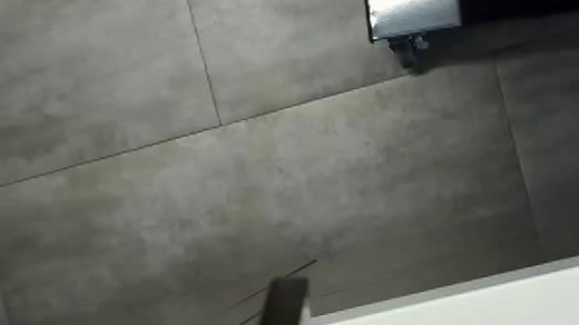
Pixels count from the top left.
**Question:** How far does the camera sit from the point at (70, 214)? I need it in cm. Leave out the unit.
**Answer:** 149.0

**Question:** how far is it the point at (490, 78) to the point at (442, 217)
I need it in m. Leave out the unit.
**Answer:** 0.238

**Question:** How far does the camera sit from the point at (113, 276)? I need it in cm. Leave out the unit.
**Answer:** 147.3

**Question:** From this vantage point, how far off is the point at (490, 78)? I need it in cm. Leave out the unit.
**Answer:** 129.6

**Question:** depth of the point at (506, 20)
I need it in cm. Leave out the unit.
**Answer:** 117.5

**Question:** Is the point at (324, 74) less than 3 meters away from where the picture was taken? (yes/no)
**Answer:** Yes

